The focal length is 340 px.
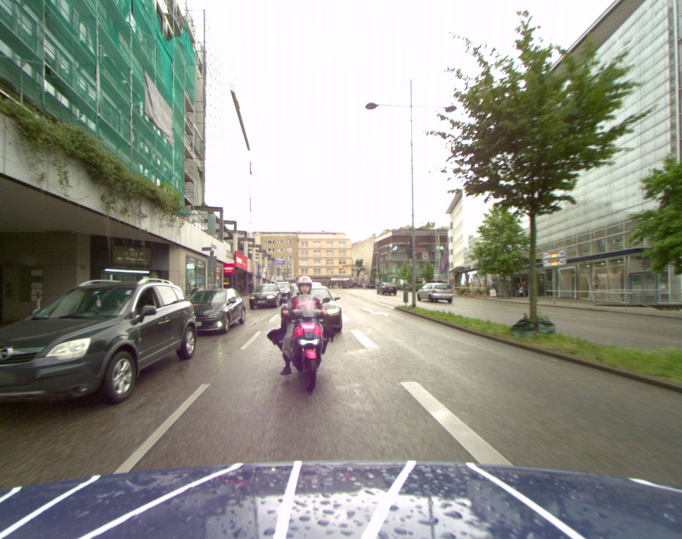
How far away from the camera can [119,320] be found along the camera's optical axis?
534 cm

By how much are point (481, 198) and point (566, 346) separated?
465 centimetres

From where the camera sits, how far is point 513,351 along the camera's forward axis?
7.94 meters

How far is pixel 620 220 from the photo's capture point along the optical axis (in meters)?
31.6

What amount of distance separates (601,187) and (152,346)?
38.8 meters

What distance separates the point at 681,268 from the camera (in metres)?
17.7

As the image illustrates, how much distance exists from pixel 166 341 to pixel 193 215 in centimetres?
2018

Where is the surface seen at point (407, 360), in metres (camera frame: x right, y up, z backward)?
(1.32, -1.92, -7.12)

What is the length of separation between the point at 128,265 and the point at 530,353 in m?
17.5

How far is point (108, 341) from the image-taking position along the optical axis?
4.04m

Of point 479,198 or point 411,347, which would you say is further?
point 479,198

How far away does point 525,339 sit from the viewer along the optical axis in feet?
27.9

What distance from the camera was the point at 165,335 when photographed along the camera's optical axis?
18.4ft

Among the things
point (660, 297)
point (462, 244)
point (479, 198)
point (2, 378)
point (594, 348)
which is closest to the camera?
point (2, 378)

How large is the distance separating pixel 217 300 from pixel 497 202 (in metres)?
10.1

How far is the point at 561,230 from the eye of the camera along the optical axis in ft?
133

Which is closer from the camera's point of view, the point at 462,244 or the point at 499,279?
the point at 499,279

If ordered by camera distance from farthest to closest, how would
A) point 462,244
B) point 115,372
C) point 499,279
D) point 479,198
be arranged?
1. point 462,244
2. point 499,279
3. point 479,198
4. point 115,372

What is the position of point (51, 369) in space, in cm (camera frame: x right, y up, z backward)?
(-344, -118, -348)

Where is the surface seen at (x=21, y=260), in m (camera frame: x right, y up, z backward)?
(-15.06, 0.47, -14.03)

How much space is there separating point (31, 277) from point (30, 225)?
121 inches

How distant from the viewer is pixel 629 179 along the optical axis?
30266mm

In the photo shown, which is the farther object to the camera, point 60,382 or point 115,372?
point 115,372
